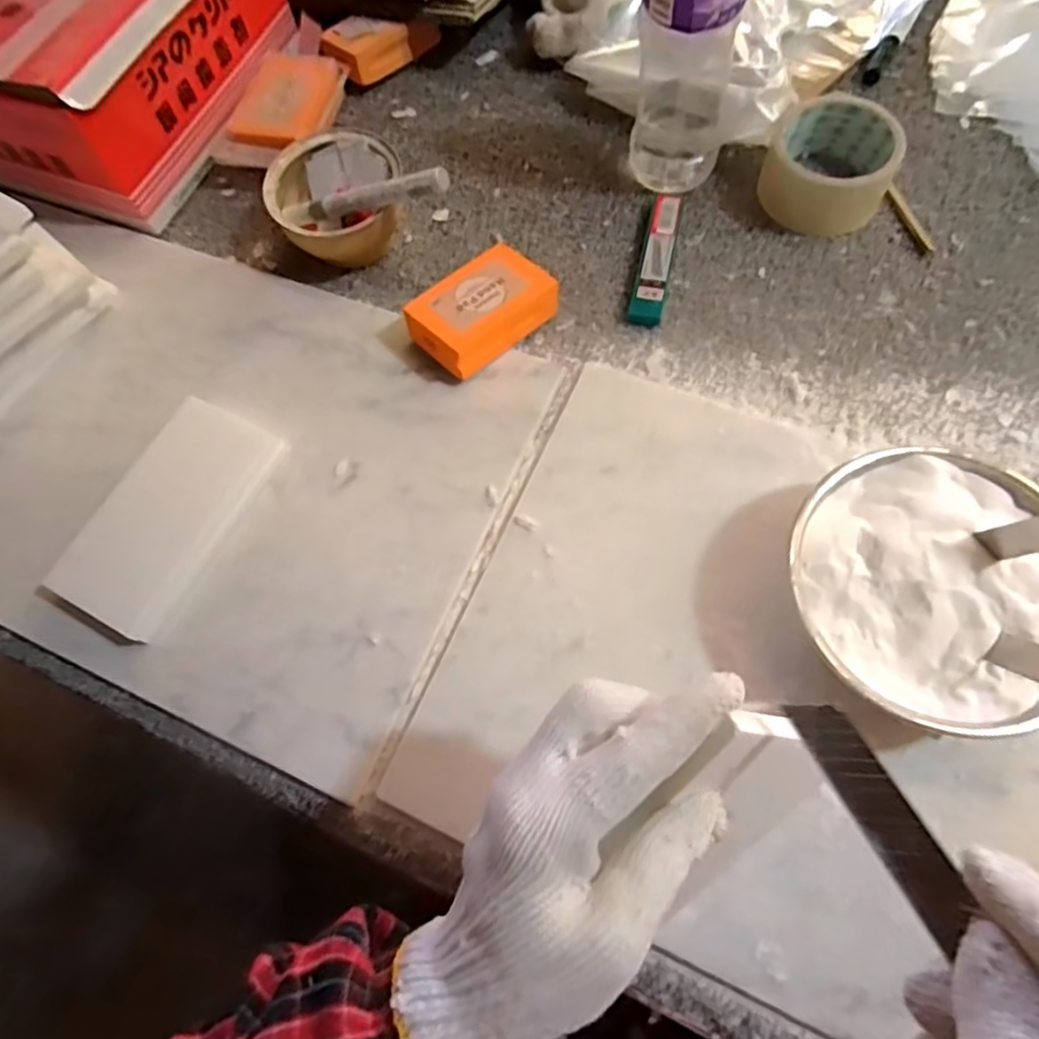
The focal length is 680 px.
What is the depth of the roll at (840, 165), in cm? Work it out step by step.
Edge pixels: (761, 165), (900, 165)
True span: about 10.1 cm
Span in the image = 900 - 761 = 139 px
Depth = focal length * true span / span in the image = 680 * 10.1 / 139 = 49.4 cm
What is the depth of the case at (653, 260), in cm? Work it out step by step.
Edge pixels: (669, 195), (640, 326)
True span: about 9.9 cm
Span in the image = sqrt((669 - 640)^2 + (326 - 195)^2) = 134 px
Depth = focal length * true span / span in the image = 680 * 9.9 / 134 = 50.2 cm
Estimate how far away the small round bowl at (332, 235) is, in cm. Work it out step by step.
Edge pixels: (265, 208), (400, 208)
True span: about 10.2 cm
Span in the image = 400 - 265 = 135 px
Depth = focal length * true span / span in the image = 680 * 10.2 / 135 = 51.4 cm
